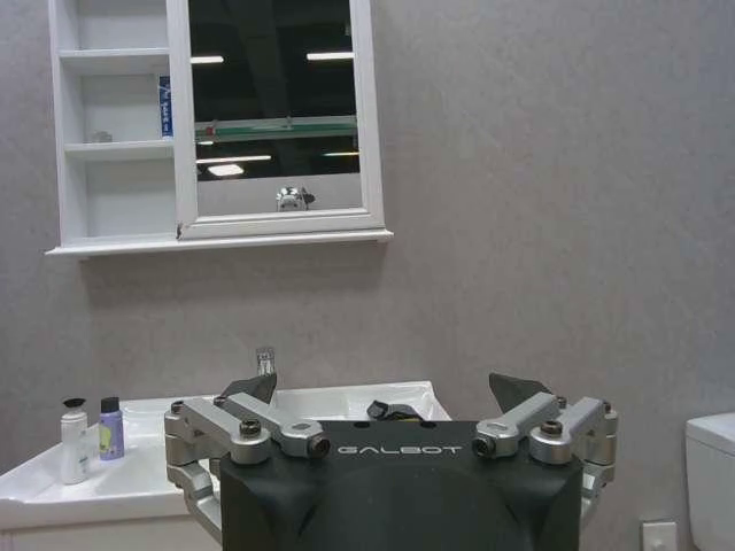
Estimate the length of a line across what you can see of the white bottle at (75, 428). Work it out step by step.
Actual span ≈ 15.0 cm
Edges: (75, 398), (75, 483)
Span in the image = 483 - 398 = 85 px
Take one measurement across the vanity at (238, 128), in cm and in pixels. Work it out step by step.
Actual span ≈ 75.2 cm
Edges: (55, 128), (378, 128)
Span in the image = 378 - 55 = 323 px
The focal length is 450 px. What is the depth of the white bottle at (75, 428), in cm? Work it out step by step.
Depth = focal length * actual span / span in the image = 450 * 15.0 / 85 = 79.4 cm
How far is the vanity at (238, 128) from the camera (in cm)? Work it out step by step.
Depth = focal length * actual span / span in the image = 450 * 75.2 / 323 = 104.8 cm
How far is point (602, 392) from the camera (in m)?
1.147
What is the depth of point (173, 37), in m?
1.032
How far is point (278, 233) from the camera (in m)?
1.046
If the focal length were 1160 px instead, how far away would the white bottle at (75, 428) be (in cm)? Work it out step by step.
Depth = focal length * actual span / span in the image = 1160 * 15.0 / 85 = 204.7 cm
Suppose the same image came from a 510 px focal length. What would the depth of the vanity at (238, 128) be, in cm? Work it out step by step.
Depth = focal length * actual span / span in the image = 510 * 75.2 / 323 = 118.7 cm
